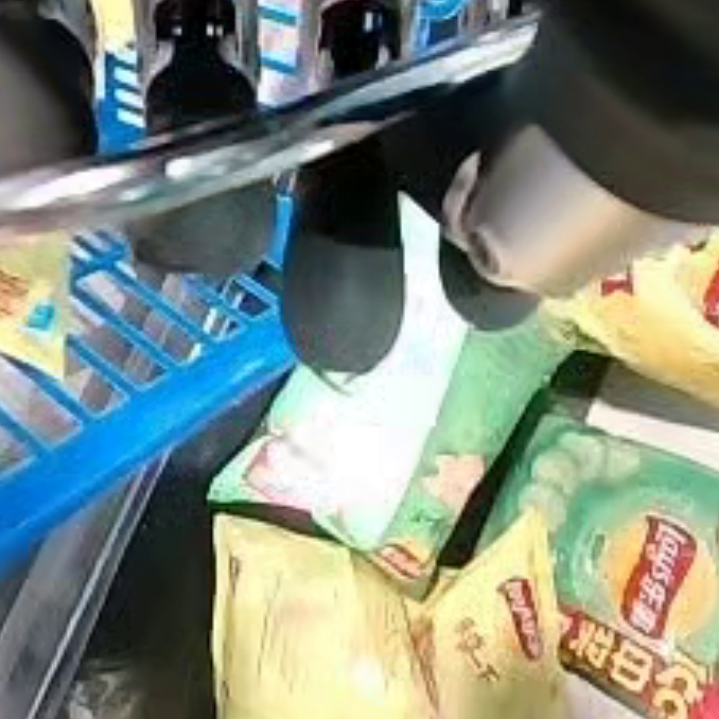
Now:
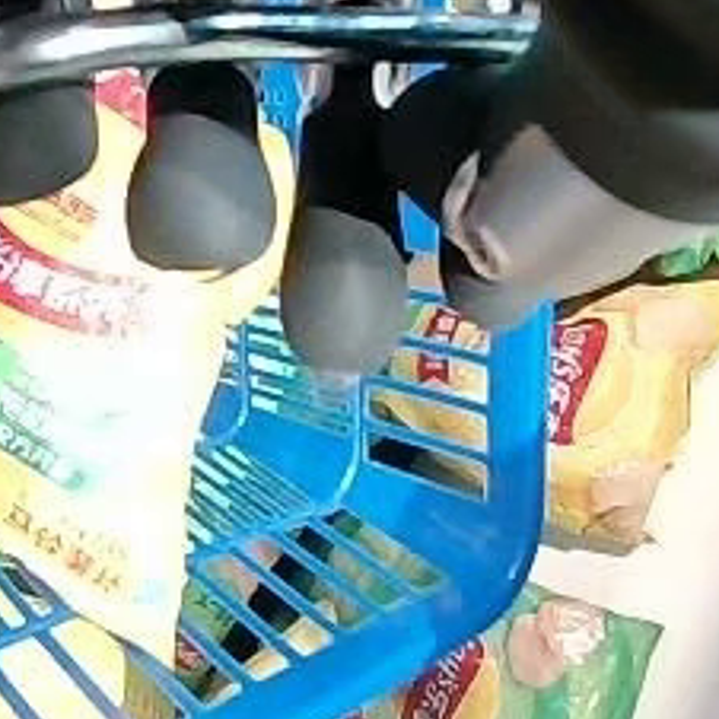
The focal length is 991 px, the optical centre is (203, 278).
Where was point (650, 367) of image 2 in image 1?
out of view
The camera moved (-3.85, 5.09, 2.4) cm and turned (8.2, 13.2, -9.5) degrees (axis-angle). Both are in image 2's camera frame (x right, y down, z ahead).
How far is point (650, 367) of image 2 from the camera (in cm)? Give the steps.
Match in image 1: out of view, so can't triangulate
Estimated depth ≈ 46.3 cm
